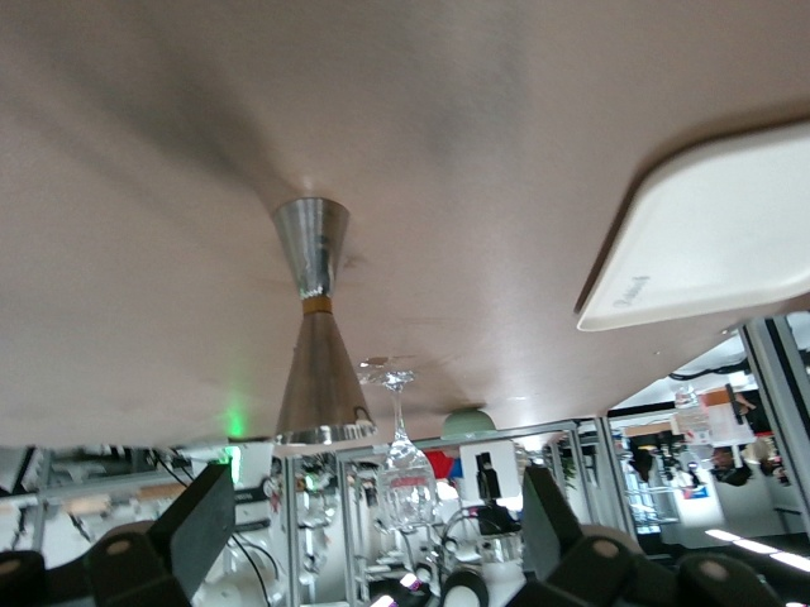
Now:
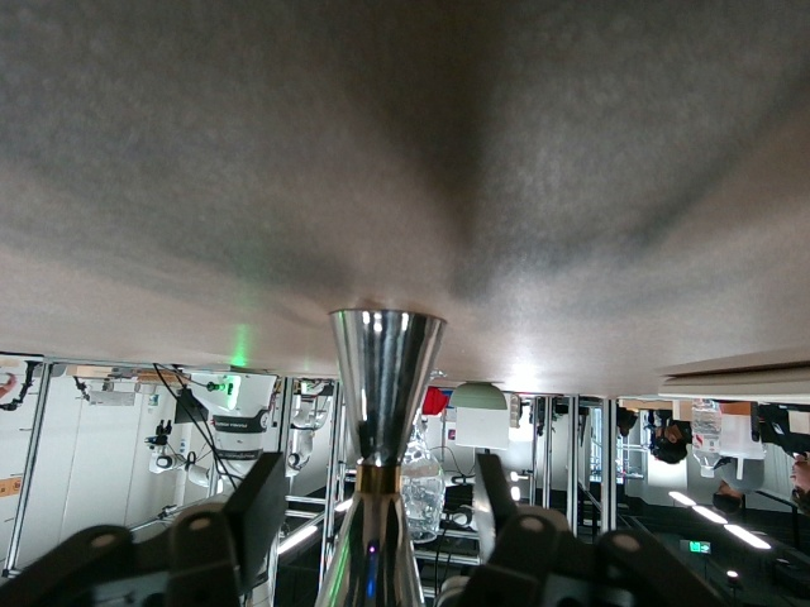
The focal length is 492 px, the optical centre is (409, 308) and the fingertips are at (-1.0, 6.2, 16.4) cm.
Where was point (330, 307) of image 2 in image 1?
[272, 206]
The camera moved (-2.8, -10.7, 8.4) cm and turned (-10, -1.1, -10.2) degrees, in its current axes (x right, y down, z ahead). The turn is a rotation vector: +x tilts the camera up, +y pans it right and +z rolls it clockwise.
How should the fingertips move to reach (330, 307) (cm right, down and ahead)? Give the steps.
Same point in image 1: (272, 206)
Lens distortion: small
Corrected for the turn = (272, 206) rotated by (10, 1.1, 10.2) degrees = (304, 90)
Shift in y = 90 − 307 = -217 px
Pixels from centre = 90 − 308 = -218 px
Depth = (focal length × move down − pixels from centre × move ahead) / shift = (492 × (-10.7) − (-218) × 8.4) / (-217) = (-5264.4 − (-1831.2)) / (-217) = -3433.2 / (-217) = 15.8 cm
Right of the camera = (x − centre x) × depth / focal length = (330 − 409) × 15.8 / 492 = -2.5 cm
Down from the camera = (y − centre y) × depth / focal length = (307 − 308) × 15.8 / 492 = 0.0 cm
From the fingertips = (right, down, depth) − fingertips = (-2.5, 0.0, 15.8) − (-1.0, 6.2, 16.4) = (-1.5, -6.2, -0.6) cm
Would closing now pinch that exact spot? no
